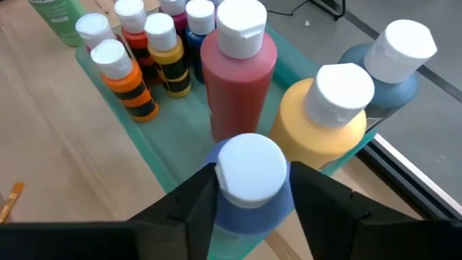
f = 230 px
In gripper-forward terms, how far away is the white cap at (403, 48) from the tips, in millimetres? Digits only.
29
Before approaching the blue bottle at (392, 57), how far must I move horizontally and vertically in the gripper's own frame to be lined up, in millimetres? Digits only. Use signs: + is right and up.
(71, 49)
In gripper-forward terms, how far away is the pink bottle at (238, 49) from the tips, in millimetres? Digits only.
41
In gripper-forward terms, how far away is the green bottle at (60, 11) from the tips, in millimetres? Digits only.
207
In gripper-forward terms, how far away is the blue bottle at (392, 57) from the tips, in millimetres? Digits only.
31
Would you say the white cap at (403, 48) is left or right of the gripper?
right
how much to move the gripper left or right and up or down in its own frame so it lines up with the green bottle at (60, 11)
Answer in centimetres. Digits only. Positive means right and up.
(-21.7, 9.0)
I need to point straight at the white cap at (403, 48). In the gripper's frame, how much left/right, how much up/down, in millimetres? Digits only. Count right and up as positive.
(74, 53)
